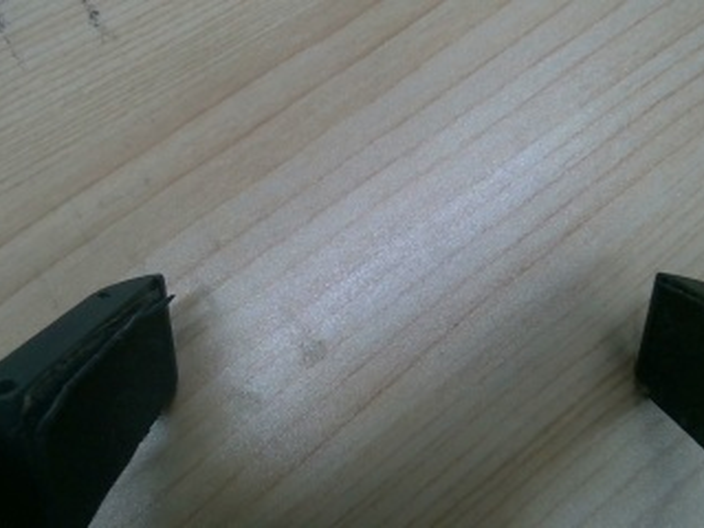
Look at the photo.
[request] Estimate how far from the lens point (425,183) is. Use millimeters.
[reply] 107 millimeters
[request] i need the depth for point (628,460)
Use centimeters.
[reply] 9.1 centimeters
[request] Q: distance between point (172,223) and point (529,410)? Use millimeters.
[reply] 85 millimeters
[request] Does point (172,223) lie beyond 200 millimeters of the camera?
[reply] No
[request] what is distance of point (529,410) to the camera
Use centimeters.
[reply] 9.4 centimeters
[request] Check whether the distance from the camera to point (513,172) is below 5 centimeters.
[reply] No
